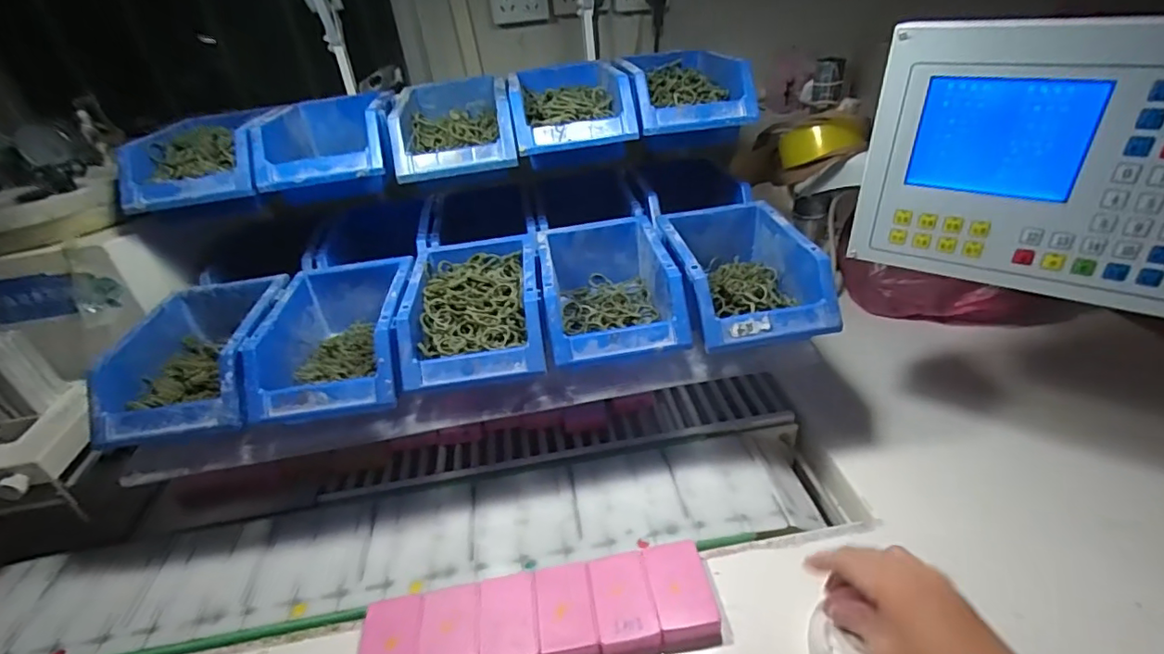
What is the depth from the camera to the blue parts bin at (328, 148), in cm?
60.3
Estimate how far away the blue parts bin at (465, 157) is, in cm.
60.5
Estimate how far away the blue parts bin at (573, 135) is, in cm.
61.6
